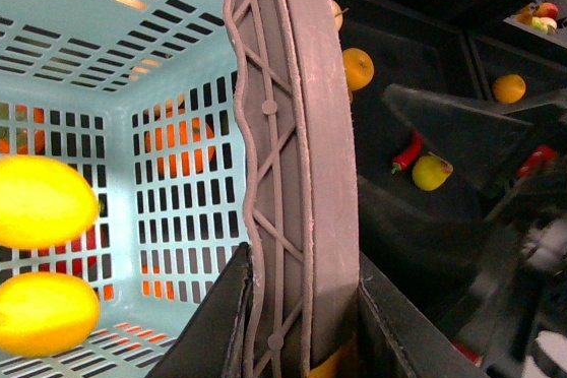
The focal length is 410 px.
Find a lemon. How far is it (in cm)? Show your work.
Position in the image: (22, 202)
Endpoints: (12, 155), (42, 247)
Span in the image = √((42 - 12)² + (247 - 155)²) = 97 px
Real span ≈ 6.5 cm
Depth = focal length × real span / span in the image = 410 × 6.5 / 97 = 27.5 cm
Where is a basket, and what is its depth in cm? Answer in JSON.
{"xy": [83, 62], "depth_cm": 29.9}
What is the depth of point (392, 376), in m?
0.069
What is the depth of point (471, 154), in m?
0.203
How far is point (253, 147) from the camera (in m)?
0.084
